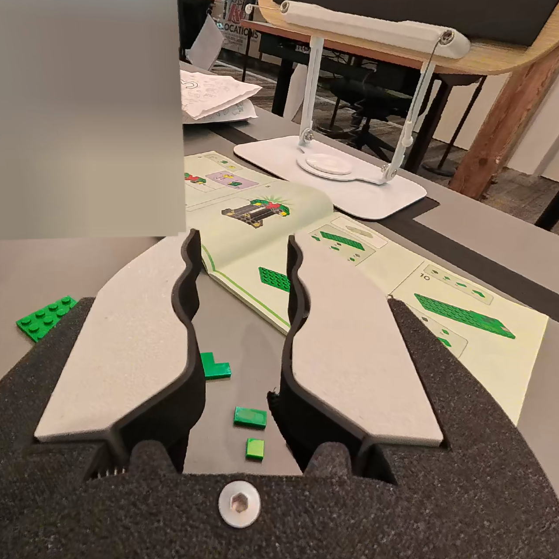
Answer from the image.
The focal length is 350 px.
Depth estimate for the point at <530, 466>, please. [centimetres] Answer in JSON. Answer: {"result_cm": 6.5}
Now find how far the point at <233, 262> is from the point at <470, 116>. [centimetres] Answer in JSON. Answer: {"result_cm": 380.5}
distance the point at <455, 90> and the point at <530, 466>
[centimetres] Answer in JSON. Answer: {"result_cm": 403.7}
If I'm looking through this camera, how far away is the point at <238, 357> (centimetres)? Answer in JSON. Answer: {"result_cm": 20.7}
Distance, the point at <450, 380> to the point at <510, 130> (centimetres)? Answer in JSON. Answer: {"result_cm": 248.7}
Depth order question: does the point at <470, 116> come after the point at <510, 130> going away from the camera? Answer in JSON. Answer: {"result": true}
